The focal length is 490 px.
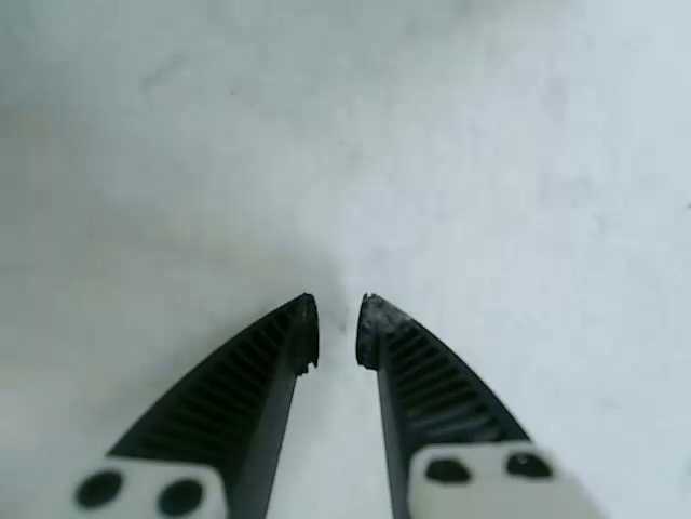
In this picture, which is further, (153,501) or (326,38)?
(326,38)

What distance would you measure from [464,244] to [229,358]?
7.8 cm

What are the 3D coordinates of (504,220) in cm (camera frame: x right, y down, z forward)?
(4.6, -1.2, 15.1)

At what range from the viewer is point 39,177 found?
0.397 ft

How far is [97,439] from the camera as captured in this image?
0.412ft

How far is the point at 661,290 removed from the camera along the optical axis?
0.166 metres

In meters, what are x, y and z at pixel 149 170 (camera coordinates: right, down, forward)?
(-0.053, -0.023, 0.126)

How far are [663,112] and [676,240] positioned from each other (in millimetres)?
43

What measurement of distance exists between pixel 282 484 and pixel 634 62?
171 mm

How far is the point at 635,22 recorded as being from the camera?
0.524ft

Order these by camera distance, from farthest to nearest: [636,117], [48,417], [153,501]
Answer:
1. [636,117]
2. [48,417]
3. [153,501]

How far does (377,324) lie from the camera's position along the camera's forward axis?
0.120 metres

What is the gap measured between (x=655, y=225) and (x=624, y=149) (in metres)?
0.028

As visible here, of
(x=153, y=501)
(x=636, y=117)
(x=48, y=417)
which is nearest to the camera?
(x=153, y=501)

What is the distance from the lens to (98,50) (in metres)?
0.120

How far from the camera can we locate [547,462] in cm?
8.1

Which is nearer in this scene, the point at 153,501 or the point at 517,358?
the point at 153,501

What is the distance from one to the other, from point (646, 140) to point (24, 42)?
7.23 inches

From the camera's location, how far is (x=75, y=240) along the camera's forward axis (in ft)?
0.405

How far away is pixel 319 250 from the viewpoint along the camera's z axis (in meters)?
0.138

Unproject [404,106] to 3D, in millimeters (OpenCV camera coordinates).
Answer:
(14, -45, 142)

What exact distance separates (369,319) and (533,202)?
6.9 centimetres
